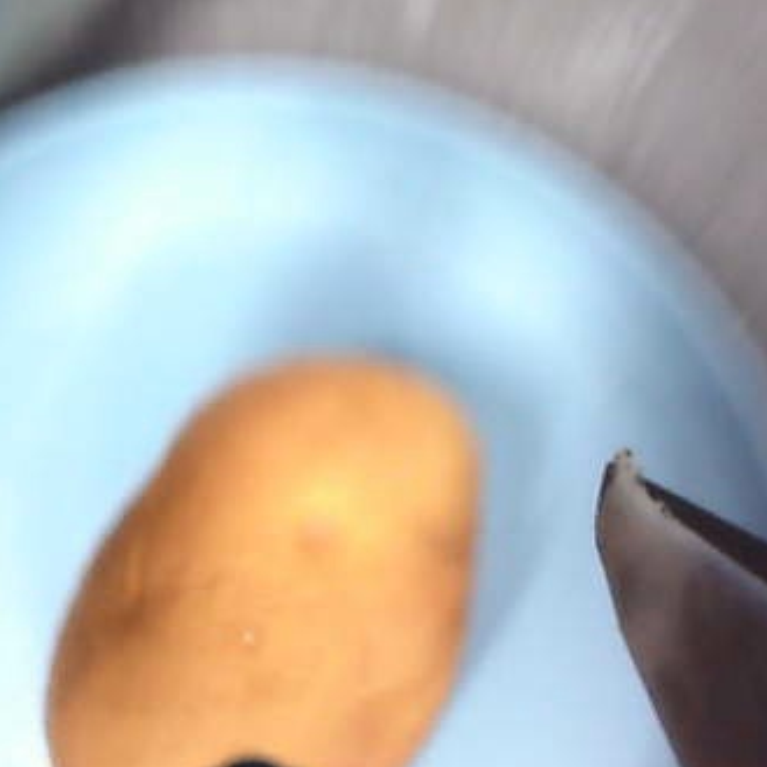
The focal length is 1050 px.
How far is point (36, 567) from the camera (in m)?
0.207
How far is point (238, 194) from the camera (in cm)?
21.8
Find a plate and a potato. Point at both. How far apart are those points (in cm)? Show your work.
Plate: pixel (157, 231), depth ≈ 21.8 cm
Potato: pixel (271, 604), depth ≈ 14.8 cm
Offset across the image ≈ 6.0 cm
Depth offset = 21.8 - 14.8 = 7.0 cm
Straight-line distance = √(offset across the image² + depth offset²) = √(6.0² + 7.0²) = 9.2 cm
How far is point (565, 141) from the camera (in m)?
0.225
